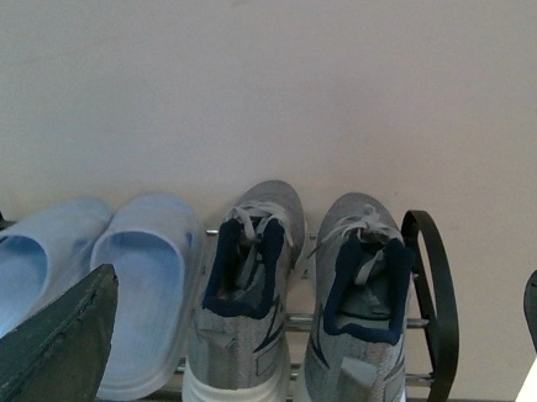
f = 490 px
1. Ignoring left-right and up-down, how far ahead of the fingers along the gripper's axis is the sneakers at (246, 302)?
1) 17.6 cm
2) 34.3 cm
1
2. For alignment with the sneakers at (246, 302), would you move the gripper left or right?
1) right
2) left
2
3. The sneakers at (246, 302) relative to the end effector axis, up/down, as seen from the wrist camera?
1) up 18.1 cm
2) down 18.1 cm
2
